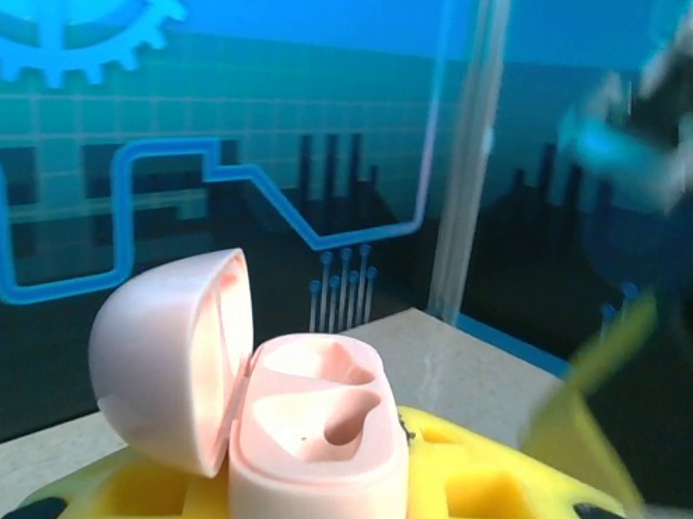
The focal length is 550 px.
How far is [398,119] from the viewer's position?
0.77 metres

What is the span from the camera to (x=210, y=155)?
59.3cm

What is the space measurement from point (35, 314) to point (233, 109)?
294mm

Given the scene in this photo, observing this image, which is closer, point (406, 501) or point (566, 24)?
point (406, 501)

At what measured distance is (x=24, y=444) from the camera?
0.52 meters

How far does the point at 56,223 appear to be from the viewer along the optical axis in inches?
19.74

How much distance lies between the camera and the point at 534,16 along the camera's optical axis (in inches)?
30.42

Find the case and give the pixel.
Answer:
[317, 467]

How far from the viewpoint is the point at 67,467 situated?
50.1cm

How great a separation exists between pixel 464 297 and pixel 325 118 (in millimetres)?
423

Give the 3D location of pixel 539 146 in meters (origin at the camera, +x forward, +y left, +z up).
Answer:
(0.801, -0.278, 0.164)

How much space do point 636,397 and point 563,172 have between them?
688 millimetres

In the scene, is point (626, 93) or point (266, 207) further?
point (266, 207)

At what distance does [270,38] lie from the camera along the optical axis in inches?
23.59

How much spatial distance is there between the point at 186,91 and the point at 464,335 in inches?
21.46

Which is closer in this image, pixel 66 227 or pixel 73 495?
pixel 73 495

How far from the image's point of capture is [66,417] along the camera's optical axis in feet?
1.85

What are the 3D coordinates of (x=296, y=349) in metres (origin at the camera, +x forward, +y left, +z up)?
(0.086, 0.008, -0.014)
